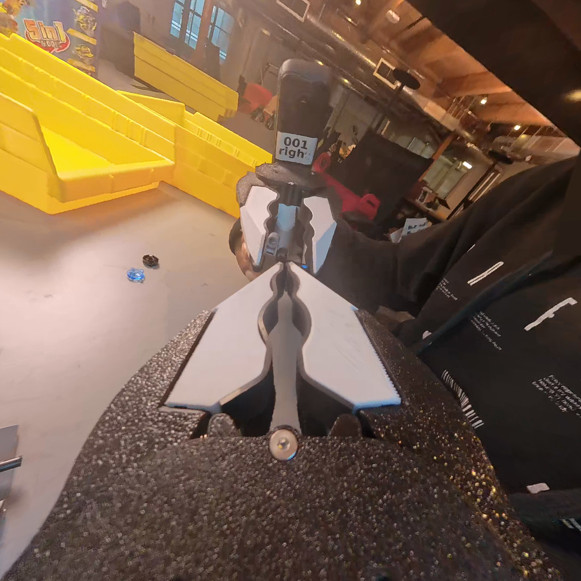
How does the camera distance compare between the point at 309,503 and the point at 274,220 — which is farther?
the point at 274,220

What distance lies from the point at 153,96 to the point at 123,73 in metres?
0.128

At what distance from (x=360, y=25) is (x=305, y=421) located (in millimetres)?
6676

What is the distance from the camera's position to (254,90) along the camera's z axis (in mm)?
2821

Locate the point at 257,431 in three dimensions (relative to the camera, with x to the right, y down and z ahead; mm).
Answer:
(-26, 111, 191)

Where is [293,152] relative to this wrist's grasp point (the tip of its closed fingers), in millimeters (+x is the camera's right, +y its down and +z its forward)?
(3, -127, 96)

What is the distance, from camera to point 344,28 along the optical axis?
14.720ft

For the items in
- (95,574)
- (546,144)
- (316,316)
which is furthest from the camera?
(546,144)

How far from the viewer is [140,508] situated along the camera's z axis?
43mm

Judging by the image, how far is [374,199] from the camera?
1.143 meters

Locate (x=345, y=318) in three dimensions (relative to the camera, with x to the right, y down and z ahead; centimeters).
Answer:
(2.1, 1.1, 9.4)

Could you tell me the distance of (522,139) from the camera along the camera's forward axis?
4.714m

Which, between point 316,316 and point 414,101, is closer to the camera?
point 316,316

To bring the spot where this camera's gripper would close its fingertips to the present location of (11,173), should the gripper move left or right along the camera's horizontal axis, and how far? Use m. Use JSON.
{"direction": "left", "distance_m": 0.274}

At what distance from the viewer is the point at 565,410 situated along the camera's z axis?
0.151m

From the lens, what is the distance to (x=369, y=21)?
437.8cm

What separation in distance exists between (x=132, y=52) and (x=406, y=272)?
0.996 metres

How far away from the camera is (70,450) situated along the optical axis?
0.138m

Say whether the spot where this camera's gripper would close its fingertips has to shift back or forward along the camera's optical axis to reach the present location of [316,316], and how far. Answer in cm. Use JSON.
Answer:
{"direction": "back", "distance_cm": 5.8}

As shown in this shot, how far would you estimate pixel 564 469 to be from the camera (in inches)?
5.67

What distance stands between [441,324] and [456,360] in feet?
0.145

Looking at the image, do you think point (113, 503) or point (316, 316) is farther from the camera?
point (316, 316)

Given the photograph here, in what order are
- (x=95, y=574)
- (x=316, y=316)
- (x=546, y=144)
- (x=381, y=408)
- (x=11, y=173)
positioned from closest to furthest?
(x=95, y=574) < (x=381, y=408) < (x=316, y=316) < (x=11, y=173) < (x=546, y=144)

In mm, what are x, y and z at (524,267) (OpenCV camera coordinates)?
(200, -19, 208)

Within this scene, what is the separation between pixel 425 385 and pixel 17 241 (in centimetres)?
33.2

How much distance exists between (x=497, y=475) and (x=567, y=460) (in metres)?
0.042

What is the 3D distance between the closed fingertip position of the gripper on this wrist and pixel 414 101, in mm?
6681
